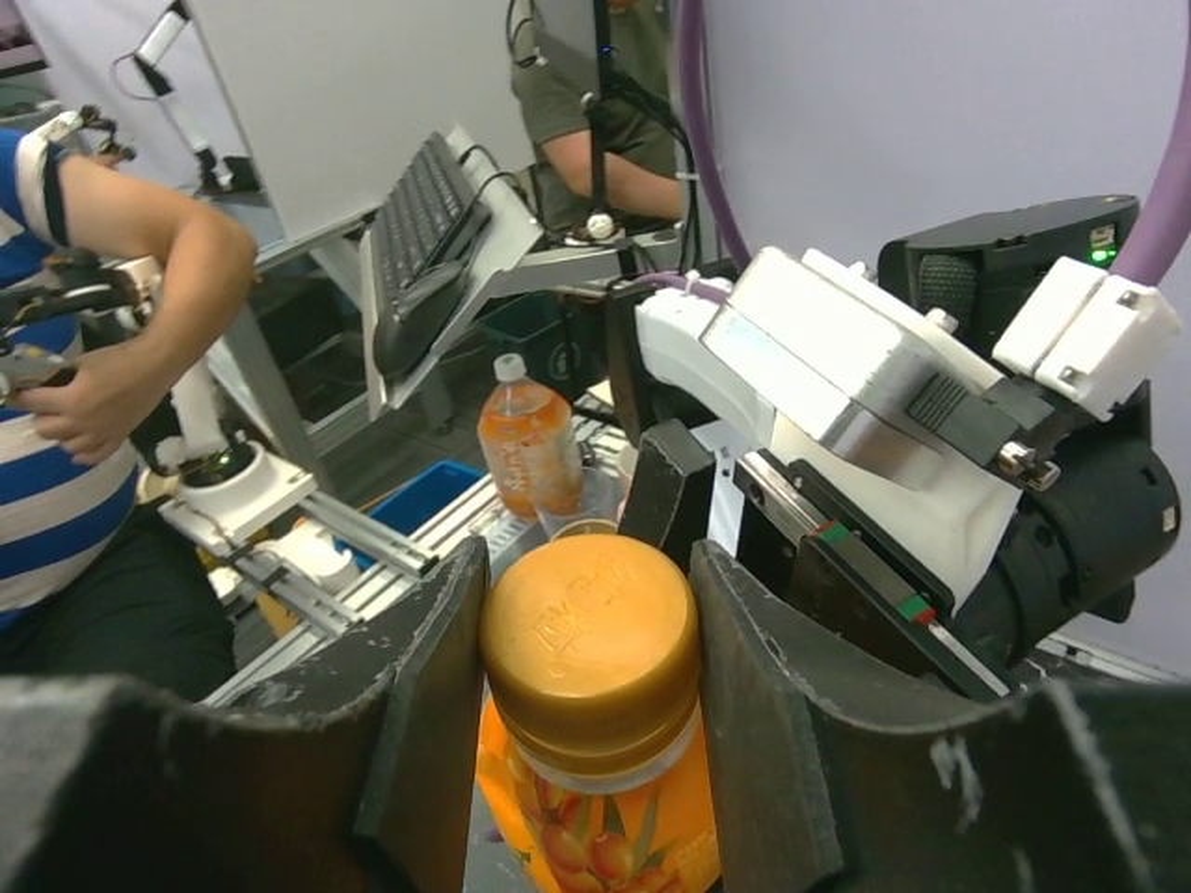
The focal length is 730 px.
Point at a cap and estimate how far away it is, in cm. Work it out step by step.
Position in the image: (588, 627)
Endpoints: (589, 534), (589, 774)
Span in pixels = 774 - 534 = 240 px
Physical span ≈ 3.9 cm
Distance = focal length × physical span / span in pixels = 730 × 3.9 / 240 = 11.9 cm
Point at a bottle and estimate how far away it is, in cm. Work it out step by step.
Position in the image: (527, 436)
Endpoints: (480, 445), (571, 426)
Span in pixels = √((571 - 480)² + (445 - 426)²) = 93 px
Physical span ≈ 10.5 cm
Distance = focal length × physical span / span in pixels = 730 × 10.5 / 93 = 82.4 cm
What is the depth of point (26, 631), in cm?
86.4
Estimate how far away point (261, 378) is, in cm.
203.5
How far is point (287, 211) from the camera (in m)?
2.040
